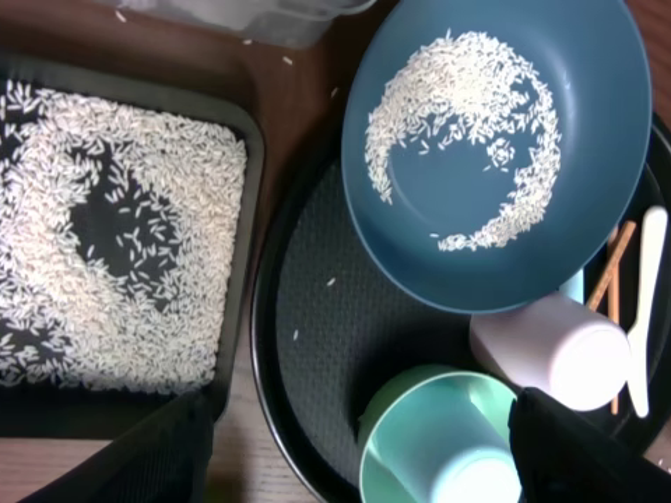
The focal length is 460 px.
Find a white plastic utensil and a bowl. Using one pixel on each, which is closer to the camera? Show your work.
White plastic utensil: at (656, 215), depth ≈ 34.9 cm
Bowl: at (478, 239), depth ≈ 31.1 cm
Compare the depths: 31.1 < 34.9
Answer: bowl
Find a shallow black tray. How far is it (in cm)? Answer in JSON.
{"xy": [369, 333], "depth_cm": 30.5}
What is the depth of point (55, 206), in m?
0.252
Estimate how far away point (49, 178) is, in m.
0.250
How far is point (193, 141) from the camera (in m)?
0.267
